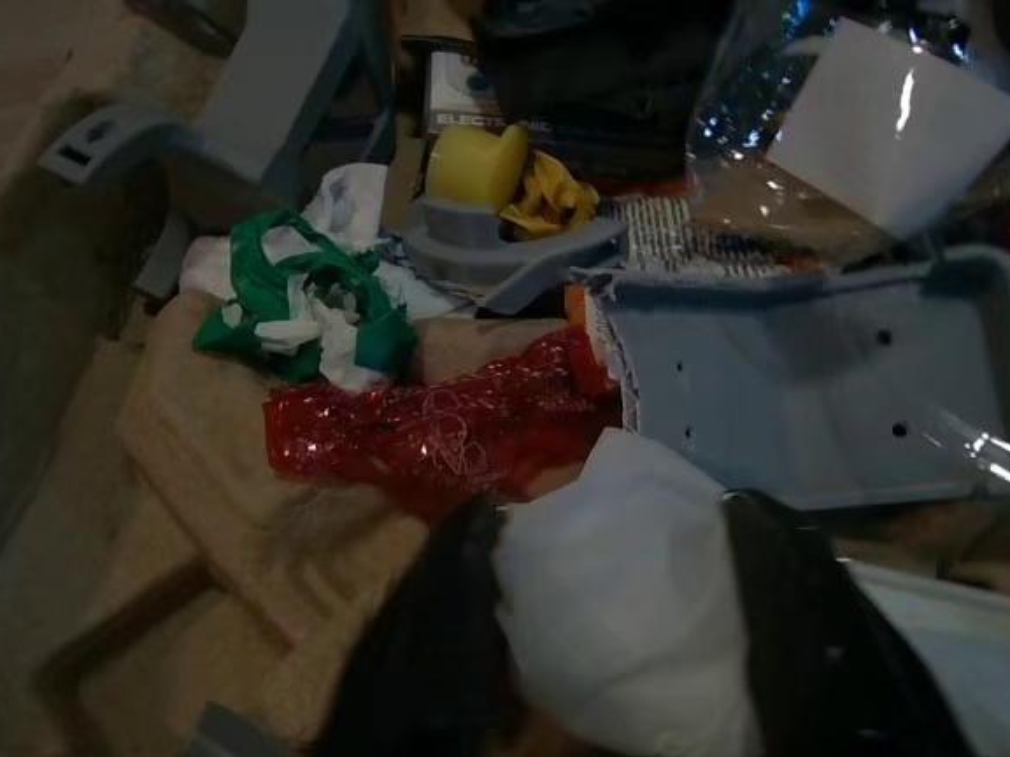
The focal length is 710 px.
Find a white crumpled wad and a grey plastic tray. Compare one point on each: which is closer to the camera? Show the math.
White crumpled wad: pixel (632, 605), depth ≈ 9.4 cm
Grey plastic tray: pixel (823, 395), depth ≈ 14.7 cm
Comparison: 9.4 < 14.7
Closer to the camera: white crumpled wad
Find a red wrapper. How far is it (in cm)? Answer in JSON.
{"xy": [430, 430], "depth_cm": 14.2}
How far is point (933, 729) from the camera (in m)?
0.066
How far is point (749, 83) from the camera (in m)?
0.164
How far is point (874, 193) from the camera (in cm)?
12.3
